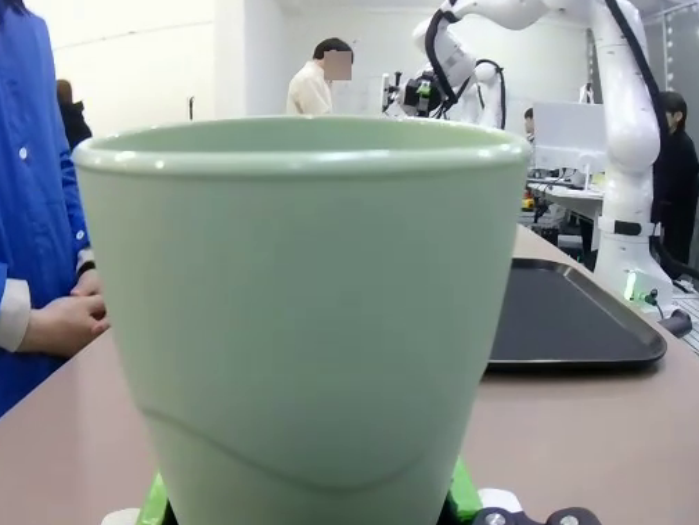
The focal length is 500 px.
- pixel <123, 94> camera depth: 15.7 feet
- pixel <76, 14> depth estimate: 15.0 feet
- est. distance pixel <133, 522> to pixel <278, 81>: 16.9 feet
- measured depth of pixel <278, 81>: 15.8 feet
